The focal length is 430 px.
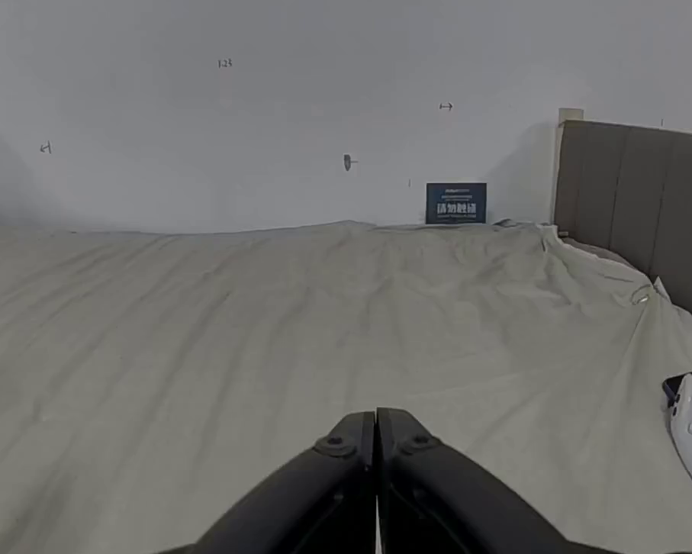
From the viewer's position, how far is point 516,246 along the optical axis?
36.06 inches

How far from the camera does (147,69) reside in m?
1.061

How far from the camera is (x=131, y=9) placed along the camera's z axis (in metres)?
0.994

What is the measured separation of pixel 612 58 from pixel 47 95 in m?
1.748

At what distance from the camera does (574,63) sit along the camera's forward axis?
3.361 feet

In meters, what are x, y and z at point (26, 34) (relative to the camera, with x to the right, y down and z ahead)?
(-1.058, -0.729, 1.006)

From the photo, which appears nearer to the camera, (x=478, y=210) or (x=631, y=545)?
(x=631, y=545)

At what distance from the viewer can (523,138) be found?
43.90 inches

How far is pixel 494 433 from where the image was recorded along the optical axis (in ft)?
1.380

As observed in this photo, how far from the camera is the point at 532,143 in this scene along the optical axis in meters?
1.119

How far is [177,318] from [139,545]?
41.0 centimetres

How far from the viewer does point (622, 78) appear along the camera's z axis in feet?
3.376

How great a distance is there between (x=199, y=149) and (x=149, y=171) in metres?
0.175

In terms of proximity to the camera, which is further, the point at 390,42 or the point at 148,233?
the point at 148,233

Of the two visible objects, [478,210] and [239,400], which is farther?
[478,210]

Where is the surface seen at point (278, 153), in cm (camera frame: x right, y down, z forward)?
(-18.8, -33.4, 115.1)

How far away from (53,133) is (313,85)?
2.781 ft

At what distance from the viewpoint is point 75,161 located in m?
1.163

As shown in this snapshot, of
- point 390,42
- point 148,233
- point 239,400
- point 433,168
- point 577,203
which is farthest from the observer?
point 148,233

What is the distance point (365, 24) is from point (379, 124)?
27.7 centimetres

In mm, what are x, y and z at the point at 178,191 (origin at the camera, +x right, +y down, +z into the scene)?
(-490, -239, 1193)

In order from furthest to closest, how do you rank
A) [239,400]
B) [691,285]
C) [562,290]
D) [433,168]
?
[433,168], [562,290], [691,285], [239,400]

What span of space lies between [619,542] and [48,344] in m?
0.748
